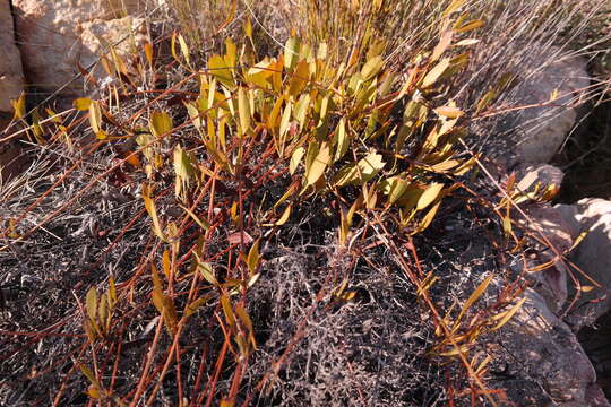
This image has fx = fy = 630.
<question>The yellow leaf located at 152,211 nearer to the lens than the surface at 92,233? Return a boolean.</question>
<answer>True</answer>
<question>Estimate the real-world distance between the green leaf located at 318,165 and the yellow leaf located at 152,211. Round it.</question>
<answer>~21 cm.</answer>
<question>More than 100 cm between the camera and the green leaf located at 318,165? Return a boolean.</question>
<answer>False</answer>
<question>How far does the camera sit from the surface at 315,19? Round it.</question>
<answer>~104 cm.</answer>
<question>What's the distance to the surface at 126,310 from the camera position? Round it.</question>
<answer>~80 cm.</answer>
